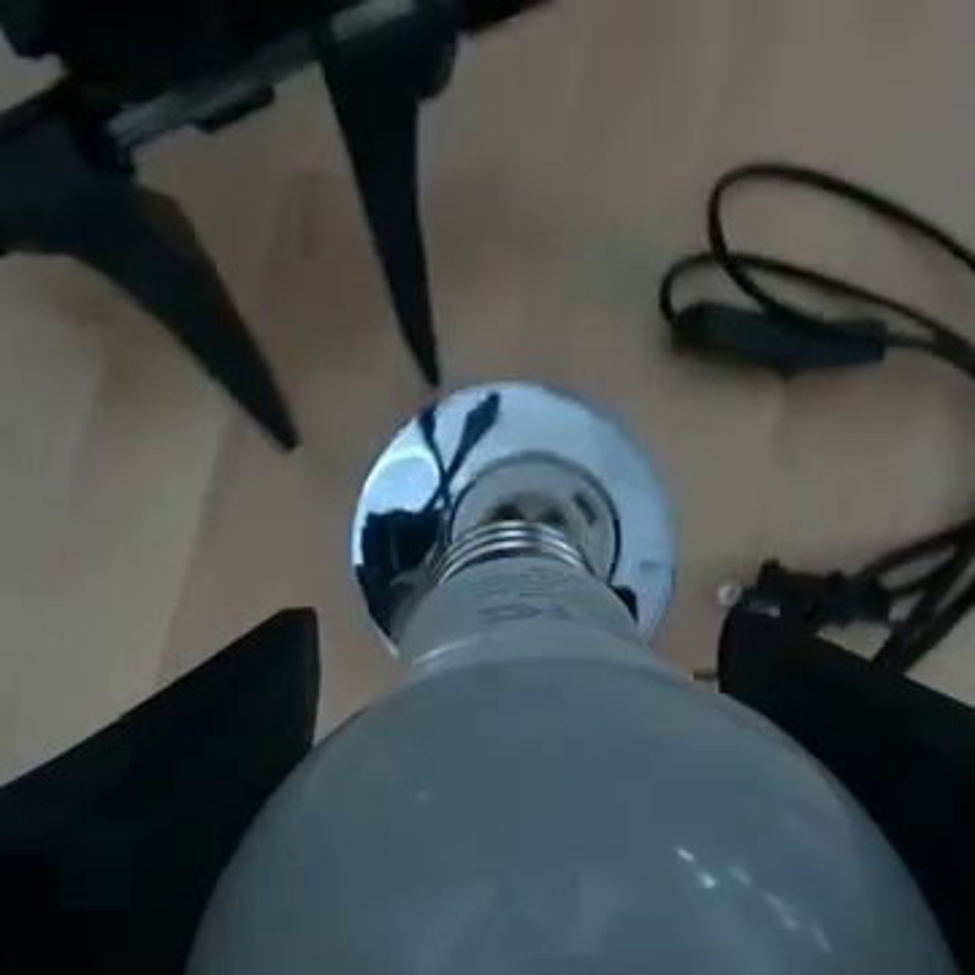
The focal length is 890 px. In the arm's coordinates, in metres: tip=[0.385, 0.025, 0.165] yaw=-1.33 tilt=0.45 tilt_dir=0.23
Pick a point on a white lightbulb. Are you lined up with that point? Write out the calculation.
White lightbulb: at (556, 789)
Spot straight below the gripper: (521, 641)
Error right in the image ≈ -0.003 m
Error up in the image ≈ -0.007 m
Image right, in the arm's axes = (cos(yaw), sin(yaw)) = (cos(-1.33), sin(-1.33)) = (0.238, -0.971)
Image up, in the arm's axes = (-sin(yaw), cos(yaw)) = (0.971, 0.238)
Move = error right × image right + error up × image up = -0.003 × (0.238, -0.971) + (-0.007) × (0.971, 0.238) = (-0.008, 0.001) m
Goal = tip + move = (0.385, 0.025) + (-0.008, 0.001) = (0.377, 0.026) m
Distance to move = √((-0.008)² + 0.001²) = 0.008 m
Lined up (within 0.02 m)? 0.008 < 0.02, so yes
